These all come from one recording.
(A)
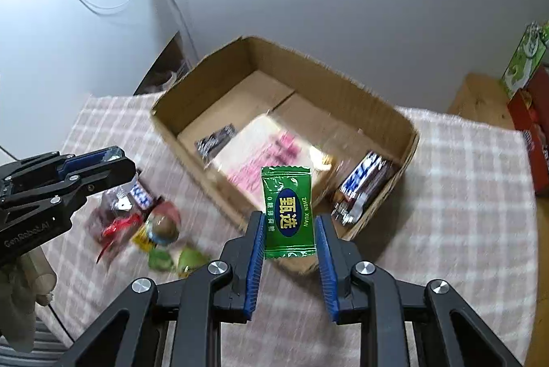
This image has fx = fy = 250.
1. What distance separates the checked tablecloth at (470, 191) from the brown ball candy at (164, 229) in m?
0.340m
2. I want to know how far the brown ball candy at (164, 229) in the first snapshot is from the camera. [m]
0.240m
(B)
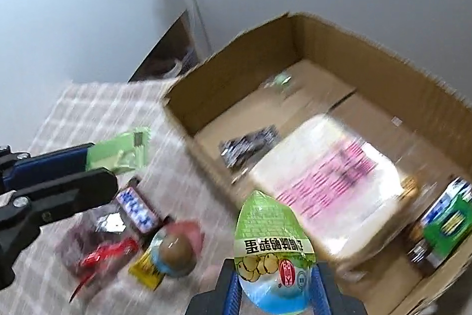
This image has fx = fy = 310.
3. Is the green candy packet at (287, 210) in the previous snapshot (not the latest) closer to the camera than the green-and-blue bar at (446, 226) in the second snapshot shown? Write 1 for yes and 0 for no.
1
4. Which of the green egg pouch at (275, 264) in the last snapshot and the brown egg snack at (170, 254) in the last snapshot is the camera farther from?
The brown egg snack
